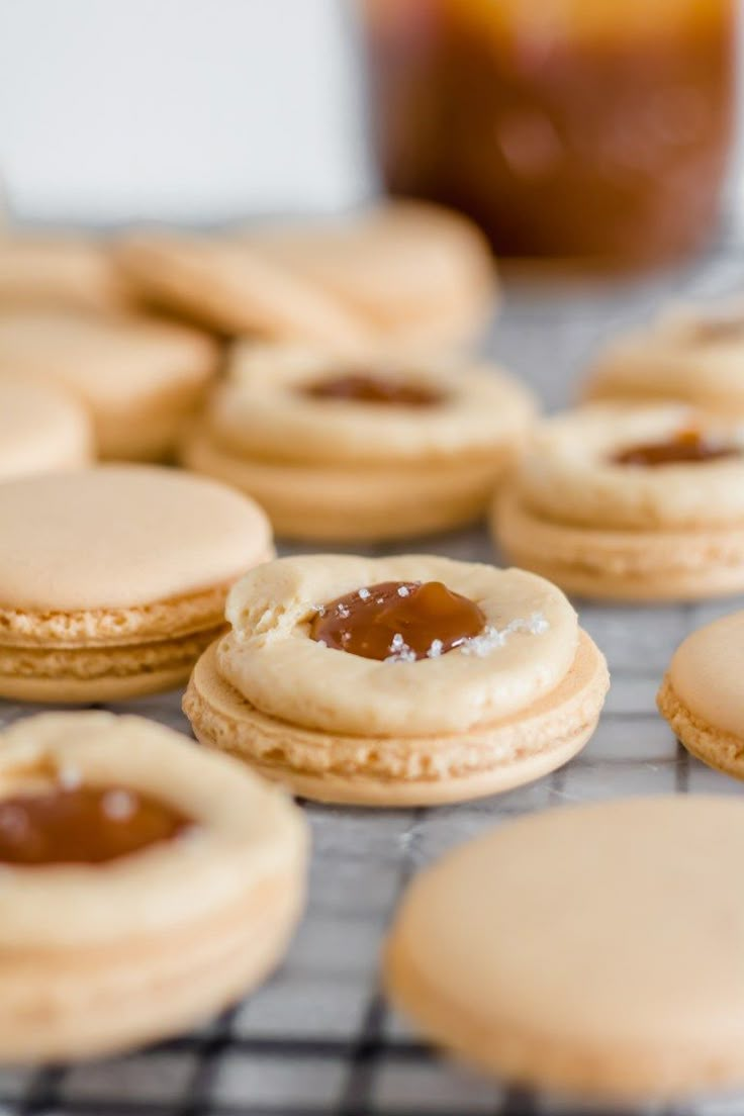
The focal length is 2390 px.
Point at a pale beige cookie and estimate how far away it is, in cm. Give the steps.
Location: (398, 693)
Opposite edges: (191, 679), (606, 686)
Size in pixels = √((606 − 191)² + (686 − 679)²) = 415 px
Physical size ≈ 4.3 cm
Depth = focal length × physical size / size in pixels = 2390 × 4.3 / 415 = 24.8 cm
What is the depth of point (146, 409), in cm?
34.7
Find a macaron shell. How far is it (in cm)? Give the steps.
Location: (410, 753)
Opposite edges: (203, 743), (591, 733)
Size in pixels = √((591 − 203)² + (743 − 733)²) = 388 px
Physical size ≈ 4.0 cm
Depth = focal length × physical size / size in pixels = 2390 × 4.0 / 388 = 24.6 cm
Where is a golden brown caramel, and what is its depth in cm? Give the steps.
Location: (397, 622)
Opposite edges: (310, 629), (484, 618)
Size in pixels = √((484 − 310)² + (629 − 618)²) = 174 px
Physical size ≈ 1.8 cm
Depth = focal length × physical size / size in pixels = 2390 × 1.8 / 174 = 24.7 cm
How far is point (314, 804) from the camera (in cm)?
24.8
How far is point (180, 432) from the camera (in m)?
0.352
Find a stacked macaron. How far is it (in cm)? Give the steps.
Location: (360, 441)
Opposite edges: (186, 438), (521, 444)
Size in pixels = √((521 − 186)² + (444 − 438)²) = 335 px
Physical size ≈ 4.5 cm
Depth = focal length × physical size / size in pixels = 2390 × 4.5 / 335 = 32.1 cm
